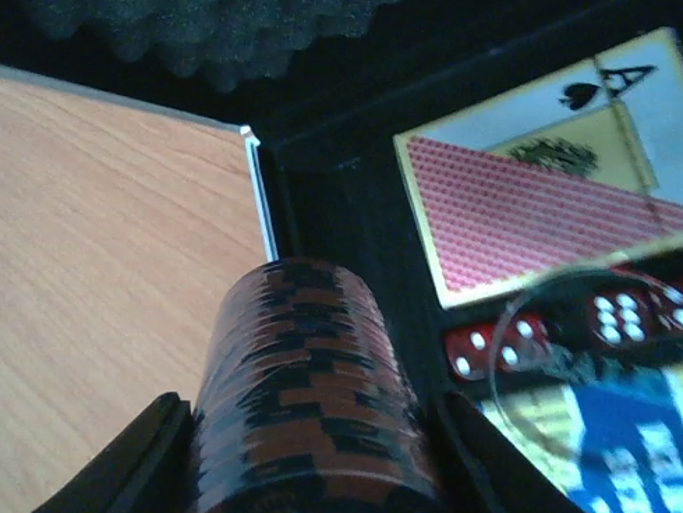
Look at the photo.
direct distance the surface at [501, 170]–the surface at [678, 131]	50 mm
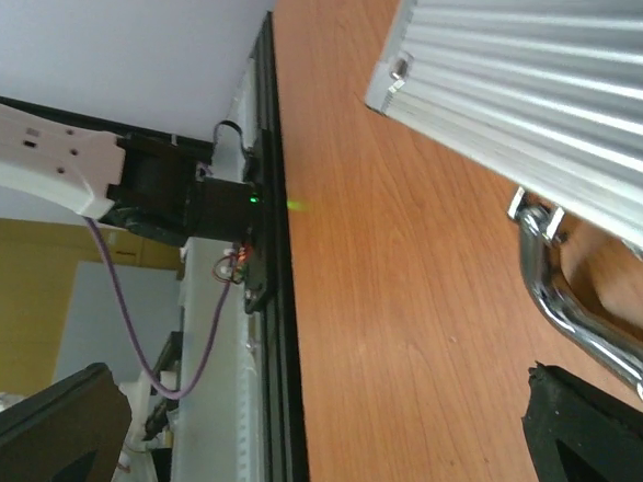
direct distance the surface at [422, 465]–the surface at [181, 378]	679 mm
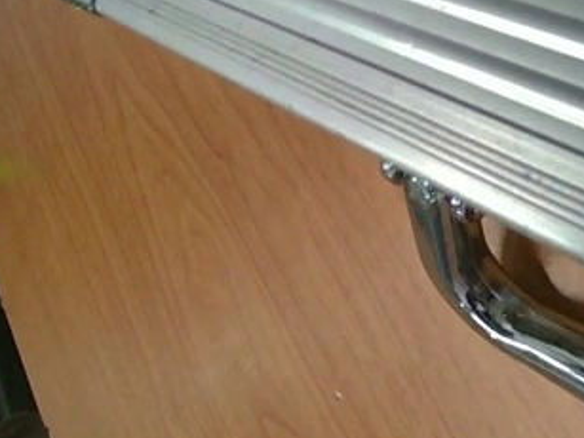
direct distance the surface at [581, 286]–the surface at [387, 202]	46 mm
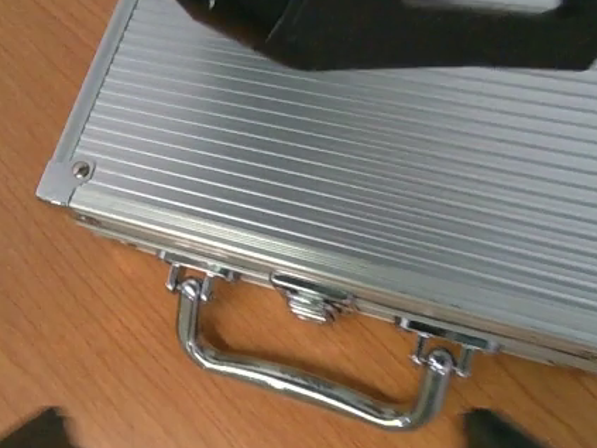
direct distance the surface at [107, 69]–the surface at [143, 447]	150 mm
